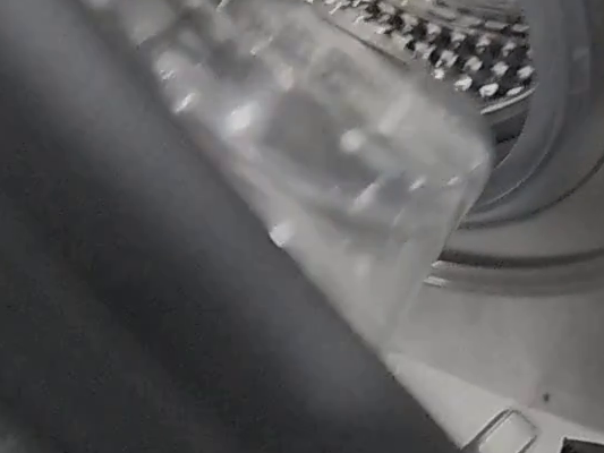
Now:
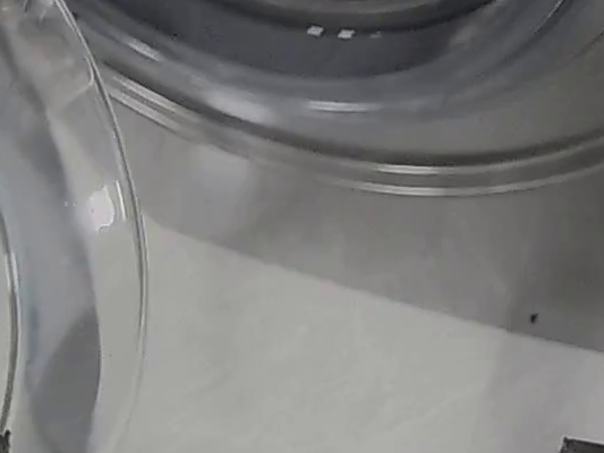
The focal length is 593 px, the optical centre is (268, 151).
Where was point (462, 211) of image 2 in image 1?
[484, 301]
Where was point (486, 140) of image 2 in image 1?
[496, 252]
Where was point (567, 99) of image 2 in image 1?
[553, 231]
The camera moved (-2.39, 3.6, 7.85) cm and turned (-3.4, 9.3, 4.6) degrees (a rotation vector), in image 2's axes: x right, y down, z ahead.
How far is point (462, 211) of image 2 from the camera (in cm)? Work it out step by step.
In image 1: (484, 301)
Lens distortion: too large to triangulate
Depth ~ 34.4 cm
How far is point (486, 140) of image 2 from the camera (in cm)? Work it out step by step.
In image 1: (496, 252)
Lens distortion: too large to triangulate
Depth ~ 28.1 cm
